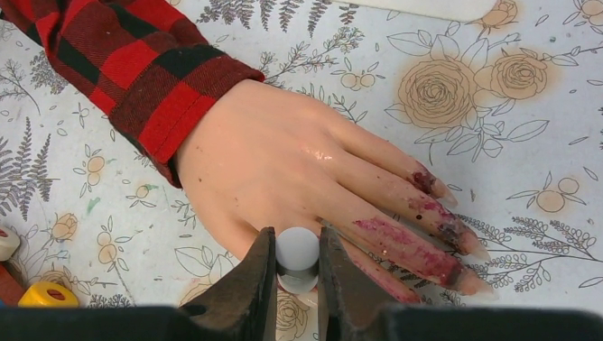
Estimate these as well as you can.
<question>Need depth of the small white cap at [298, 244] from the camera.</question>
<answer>12.8 cm.</answer>
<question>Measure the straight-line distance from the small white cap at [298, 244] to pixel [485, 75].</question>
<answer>14.7 cm.</answer>
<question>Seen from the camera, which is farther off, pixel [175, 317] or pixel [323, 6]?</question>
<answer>Pixel [323, 6].</answer>
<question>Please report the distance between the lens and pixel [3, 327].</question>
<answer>3.3 cm.</answer>
